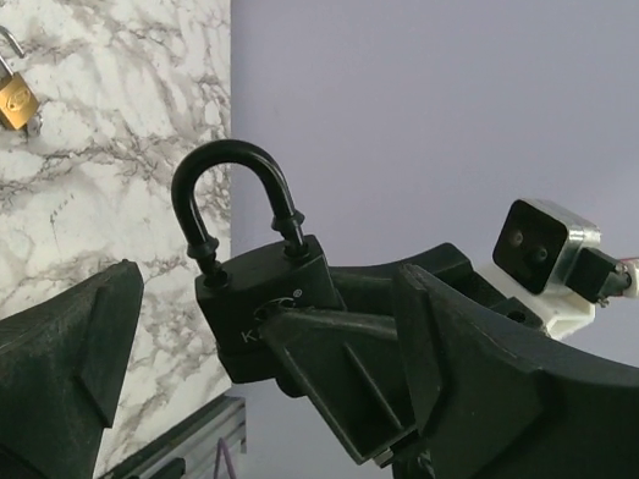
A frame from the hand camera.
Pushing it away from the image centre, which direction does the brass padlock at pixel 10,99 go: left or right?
left

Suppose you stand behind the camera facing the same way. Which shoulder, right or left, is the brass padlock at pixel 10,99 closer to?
left

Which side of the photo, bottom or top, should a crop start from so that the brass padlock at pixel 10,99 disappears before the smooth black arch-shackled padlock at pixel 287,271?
top

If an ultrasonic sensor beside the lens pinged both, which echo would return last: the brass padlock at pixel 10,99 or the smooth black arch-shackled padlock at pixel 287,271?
the brass padlock

